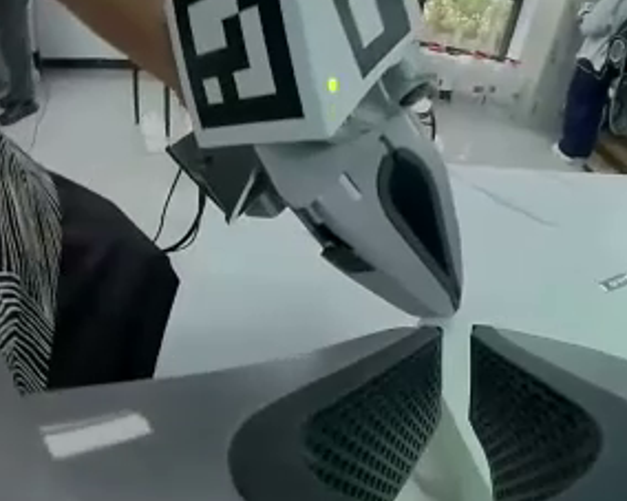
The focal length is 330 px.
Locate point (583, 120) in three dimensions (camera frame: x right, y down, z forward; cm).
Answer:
(184.1, -86.8, 168.1)

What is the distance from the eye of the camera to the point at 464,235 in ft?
1.028

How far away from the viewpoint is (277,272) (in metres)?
0.287

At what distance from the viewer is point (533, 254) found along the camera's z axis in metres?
0.291

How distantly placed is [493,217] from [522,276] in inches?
3.39

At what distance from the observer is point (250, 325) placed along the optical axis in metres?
0.255

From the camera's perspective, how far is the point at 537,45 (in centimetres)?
185.4

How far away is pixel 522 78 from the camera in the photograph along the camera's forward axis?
6.986ft

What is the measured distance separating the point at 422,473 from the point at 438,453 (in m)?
0.015

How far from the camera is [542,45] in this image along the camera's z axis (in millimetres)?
1805

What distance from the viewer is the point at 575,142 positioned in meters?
1.815

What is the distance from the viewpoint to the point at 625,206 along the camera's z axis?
13.16 inches

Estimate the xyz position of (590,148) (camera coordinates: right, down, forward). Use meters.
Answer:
(2.004, -0.690, 1.807)

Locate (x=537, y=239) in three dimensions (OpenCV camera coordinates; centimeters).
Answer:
(23.4, -0.2, 30.6)
